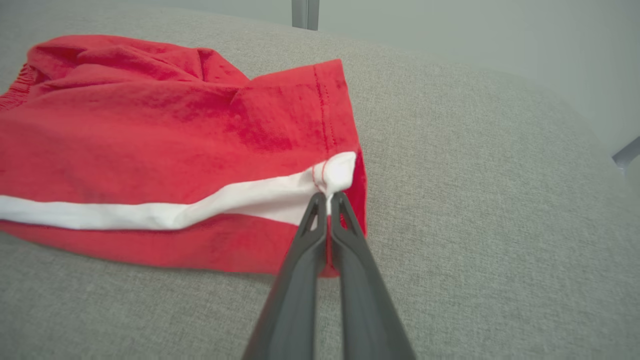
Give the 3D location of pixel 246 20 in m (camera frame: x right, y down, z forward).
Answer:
(-0.109, -0.239, 0.366)

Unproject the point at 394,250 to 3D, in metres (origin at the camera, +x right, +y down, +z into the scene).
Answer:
(0.049, 0.046, 0.163)

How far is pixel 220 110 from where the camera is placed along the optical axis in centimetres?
16.9

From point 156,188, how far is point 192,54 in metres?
0.146

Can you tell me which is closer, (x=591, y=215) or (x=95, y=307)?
(x=95, y=307)

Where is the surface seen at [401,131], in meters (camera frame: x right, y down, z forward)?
(0.076, -0.045, 0.230)

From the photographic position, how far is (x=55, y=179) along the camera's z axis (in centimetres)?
14.4

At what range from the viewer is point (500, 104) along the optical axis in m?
0.281

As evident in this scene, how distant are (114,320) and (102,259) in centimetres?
3.9

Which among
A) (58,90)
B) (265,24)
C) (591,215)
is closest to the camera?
(58,90)

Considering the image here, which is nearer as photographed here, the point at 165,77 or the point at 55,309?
the point at 55,309

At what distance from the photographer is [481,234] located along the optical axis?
175 mm

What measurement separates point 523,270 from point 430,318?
78 mm

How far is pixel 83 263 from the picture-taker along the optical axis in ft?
0.482

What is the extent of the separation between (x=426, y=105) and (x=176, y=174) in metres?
0.240

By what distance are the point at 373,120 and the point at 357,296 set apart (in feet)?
0.645

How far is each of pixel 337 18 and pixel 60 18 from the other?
1.794 ft

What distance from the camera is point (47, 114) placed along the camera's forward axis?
0.160 m

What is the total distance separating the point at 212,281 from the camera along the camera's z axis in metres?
0.146

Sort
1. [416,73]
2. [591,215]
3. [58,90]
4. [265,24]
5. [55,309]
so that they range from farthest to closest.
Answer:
[265,24]
[416,73]
[591,215]
[58,90]
[55,309]

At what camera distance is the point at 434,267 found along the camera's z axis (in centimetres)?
15.9

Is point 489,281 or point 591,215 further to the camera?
point 591,215

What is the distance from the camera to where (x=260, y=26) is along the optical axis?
34.9cm
